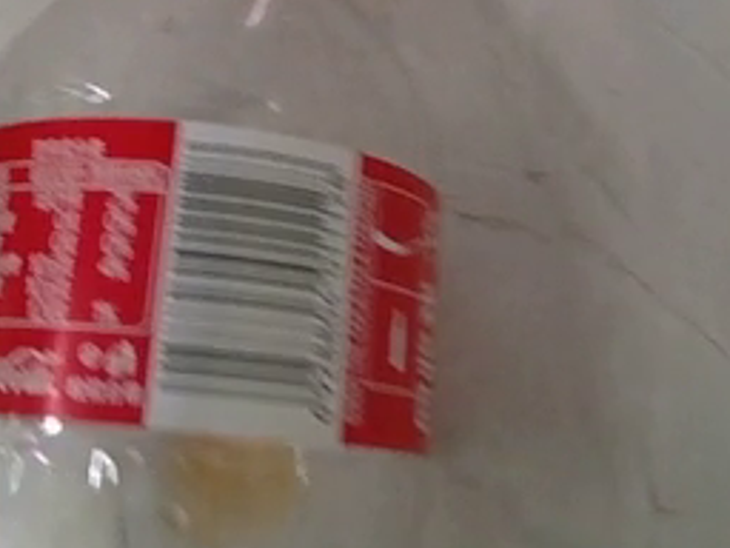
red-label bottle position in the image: (x=178, y=283)
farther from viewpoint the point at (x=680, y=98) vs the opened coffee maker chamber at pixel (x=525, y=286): opened coffee maker chamber not found
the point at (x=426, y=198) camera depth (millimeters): 133
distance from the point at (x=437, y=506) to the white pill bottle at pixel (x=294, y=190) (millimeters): can't see any white pill bottle
